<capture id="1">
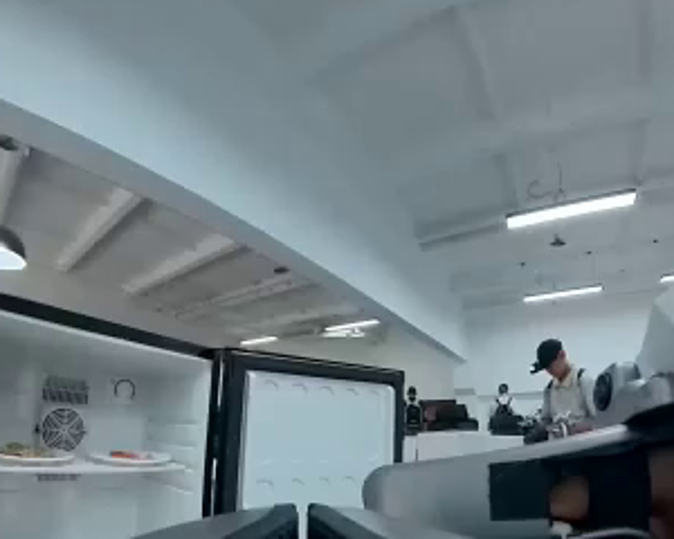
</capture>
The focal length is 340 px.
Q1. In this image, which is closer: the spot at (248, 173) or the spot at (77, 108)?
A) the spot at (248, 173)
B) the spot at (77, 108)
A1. B) the spot at (77, 108)

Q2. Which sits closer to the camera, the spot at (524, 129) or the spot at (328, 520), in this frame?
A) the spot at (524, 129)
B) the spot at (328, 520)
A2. B) the spot at (328, 520)

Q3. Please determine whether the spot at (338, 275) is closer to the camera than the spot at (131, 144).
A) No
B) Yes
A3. A) No

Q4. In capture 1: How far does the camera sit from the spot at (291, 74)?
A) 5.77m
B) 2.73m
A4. B) 2.73m

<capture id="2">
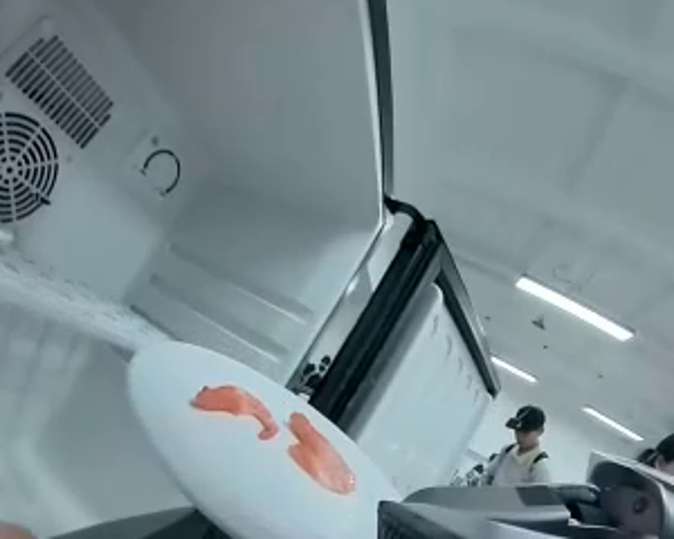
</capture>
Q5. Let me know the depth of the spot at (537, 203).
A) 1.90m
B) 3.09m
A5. B) 3.09m

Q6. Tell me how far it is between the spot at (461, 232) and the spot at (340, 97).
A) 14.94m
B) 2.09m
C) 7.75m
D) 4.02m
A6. D) 4.02m

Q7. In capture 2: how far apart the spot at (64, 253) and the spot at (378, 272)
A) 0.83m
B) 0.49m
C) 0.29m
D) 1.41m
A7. C) 0.29m

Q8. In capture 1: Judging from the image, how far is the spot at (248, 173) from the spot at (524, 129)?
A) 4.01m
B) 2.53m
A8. B) 2.53m

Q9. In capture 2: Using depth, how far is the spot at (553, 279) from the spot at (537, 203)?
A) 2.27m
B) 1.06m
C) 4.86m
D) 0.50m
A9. B) 1.06m

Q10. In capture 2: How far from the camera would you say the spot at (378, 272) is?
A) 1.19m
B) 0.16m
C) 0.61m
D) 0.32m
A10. D) 0.32m

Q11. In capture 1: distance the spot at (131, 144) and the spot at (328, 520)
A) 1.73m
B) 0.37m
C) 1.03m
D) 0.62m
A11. A) 1.73m

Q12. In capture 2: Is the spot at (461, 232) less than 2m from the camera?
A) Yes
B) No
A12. B) No

